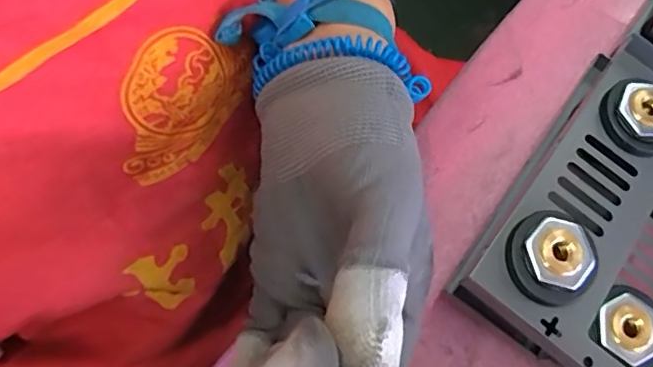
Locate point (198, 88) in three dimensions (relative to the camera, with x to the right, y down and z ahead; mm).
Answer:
(-52, -40, 246)

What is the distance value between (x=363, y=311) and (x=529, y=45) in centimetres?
22.7

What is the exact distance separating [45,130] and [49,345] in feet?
0.646

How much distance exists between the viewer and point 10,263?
0.797 ft

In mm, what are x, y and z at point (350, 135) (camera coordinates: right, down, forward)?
(9, -17, 202)

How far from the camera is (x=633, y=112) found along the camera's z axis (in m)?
0.243

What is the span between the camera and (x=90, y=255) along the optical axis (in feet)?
0.848

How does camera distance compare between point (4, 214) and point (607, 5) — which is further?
point (607, 5)

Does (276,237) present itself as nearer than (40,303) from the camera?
Yes

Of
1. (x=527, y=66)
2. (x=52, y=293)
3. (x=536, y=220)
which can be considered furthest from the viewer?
(x=527, y=66)

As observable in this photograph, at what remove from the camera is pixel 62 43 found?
20.6 cm

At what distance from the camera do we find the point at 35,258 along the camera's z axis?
0.807 ft

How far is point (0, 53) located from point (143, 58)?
44 mm

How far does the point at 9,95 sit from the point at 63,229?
0.195ft

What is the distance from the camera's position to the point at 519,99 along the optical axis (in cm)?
31.3

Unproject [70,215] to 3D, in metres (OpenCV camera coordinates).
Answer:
(-0.096, 0.011, 0.242)

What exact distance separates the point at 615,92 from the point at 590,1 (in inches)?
4.31

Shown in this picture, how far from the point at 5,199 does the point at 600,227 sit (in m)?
0.234

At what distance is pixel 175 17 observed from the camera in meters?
0.230

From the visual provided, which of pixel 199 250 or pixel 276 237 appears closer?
pixel 276 237

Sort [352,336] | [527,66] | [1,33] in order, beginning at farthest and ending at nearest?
[527,66] > [1,33] > [352,336]

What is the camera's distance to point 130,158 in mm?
243

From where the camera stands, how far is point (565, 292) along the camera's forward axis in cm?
22.0
